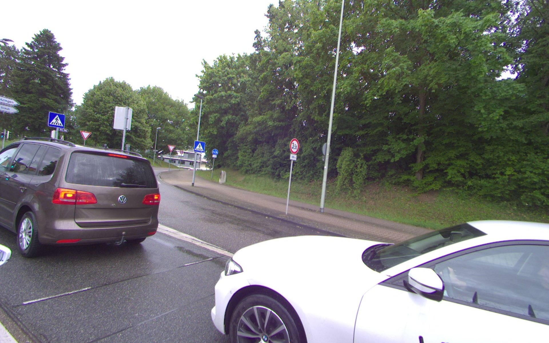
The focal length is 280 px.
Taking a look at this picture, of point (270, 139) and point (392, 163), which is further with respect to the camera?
point (270, 139)

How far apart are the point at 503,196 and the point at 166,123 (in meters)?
70.5

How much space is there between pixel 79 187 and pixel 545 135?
1728 centimetres

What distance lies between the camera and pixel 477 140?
14.1 metres

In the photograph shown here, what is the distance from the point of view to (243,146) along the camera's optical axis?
2874 centimetres

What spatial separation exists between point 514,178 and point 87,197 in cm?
1578

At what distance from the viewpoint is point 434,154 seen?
15.2 metres

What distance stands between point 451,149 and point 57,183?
16.6 metres

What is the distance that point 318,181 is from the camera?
20.4 meters

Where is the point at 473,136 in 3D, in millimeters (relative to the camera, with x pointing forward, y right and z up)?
(15475, 10835, 2276)

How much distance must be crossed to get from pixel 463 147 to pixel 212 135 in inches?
949

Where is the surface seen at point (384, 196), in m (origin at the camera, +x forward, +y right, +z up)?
(16.39, 6.29, -0.99)

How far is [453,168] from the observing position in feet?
47.9

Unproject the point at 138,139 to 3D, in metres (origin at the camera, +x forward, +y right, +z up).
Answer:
(53.69, -26.04, 7.36)

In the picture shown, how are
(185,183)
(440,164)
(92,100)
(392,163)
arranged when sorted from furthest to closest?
(92,100), (185,183), (392,163), (440,164)

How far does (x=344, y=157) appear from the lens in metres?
17.3

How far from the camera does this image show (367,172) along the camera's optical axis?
58.7ft

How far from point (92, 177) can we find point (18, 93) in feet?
198

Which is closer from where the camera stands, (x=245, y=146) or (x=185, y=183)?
(x=185, y=183)

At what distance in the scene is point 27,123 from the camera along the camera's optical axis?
4846 cm

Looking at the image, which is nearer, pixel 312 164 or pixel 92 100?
pixel 312 164

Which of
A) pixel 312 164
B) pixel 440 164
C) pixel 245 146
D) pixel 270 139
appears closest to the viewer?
pixel 440 164

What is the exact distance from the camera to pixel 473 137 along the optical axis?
15.9 m
